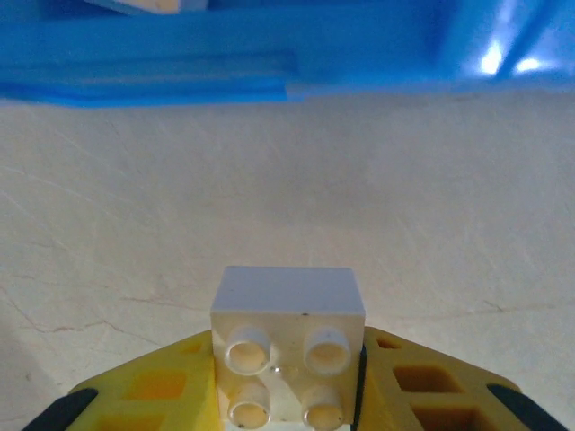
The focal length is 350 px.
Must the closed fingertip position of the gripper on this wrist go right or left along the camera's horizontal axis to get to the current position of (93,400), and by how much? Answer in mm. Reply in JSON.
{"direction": "left", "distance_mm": 34}

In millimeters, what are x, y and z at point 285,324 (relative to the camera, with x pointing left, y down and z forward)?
(0, 22, 73)

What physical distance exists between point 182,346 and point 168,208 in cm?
7.5

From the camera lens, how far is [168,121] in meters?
0.14

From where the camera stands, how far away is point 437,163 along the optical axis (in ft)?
0.41

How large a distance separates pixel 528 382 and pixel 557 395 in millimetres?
12

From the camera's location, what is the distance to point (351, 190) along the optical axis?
0.13 m

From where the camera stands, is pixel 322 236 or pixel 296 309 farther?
pixel 322 236

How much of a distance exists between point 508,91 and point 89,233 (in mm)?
170

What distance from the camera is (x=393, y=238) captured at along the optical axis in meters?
0.13

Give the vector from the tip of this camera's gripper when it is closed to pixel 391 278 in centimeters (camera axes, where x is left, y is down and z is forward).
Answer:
(-4.1, -1.1, 4.5)

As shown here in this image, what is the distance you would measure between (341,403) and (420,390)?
0.02 meters

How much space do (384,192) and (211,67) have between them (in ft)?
0.26

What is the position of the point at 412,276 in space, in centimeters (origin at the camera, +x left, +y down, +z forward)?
(-5.0, 2.3, 13.6)

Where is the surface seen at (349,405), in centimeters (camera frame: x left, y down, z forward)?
(-1.5, 4.2, 7.8)

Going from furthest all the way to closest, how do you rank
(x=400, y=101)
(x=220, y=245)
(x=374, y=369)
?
(x=220, y=245) > (x=400, y=101) > (x=374, y=369)

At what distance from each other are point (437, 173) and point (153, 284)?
12.3 centimetres

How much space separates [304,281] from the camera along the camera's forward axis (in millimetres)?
84

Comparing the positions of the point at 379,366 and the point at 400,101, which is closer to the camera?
the point at 379,366

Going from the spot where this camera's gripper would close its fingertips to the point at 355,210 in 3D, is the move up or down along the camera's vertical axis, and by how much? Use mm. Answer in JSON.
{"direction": "up", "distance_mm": 37}

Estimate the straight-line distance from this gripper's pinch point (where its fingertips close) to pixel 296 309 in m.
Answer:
0.03

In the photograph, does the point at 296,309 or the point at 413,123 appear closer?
the point at 296,309

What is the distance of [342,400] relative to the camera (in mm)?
77

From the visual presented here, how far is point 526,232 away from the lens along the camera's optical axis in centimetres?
12.7

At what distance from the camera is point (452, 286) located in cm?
13.5

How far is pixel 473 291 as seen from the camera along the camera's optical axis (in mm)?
134

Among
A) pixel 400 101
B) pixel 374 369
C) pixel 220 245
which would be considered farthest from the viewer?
pixel 220 245
